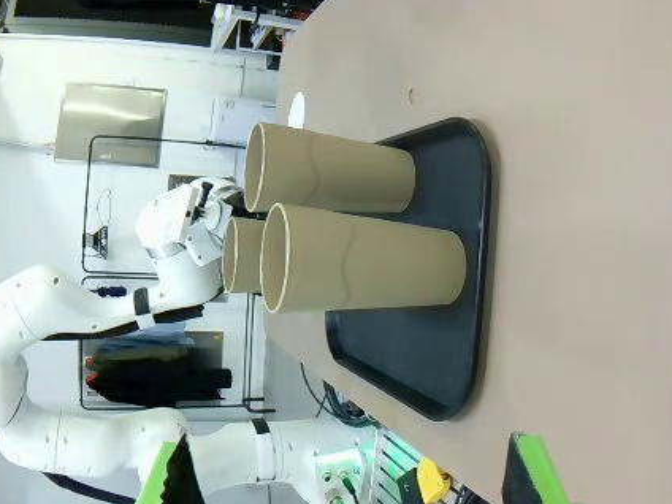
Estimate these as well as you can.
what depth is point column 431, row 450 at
About 0.506 m.
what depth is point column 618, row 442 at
About 0.303 m.
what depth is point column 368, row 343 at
About 0.651 m.
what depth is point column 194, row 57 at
About 4.231 m.
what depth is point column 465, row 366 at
About 0.449 m.
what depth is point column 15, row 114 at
About 3.827 m.
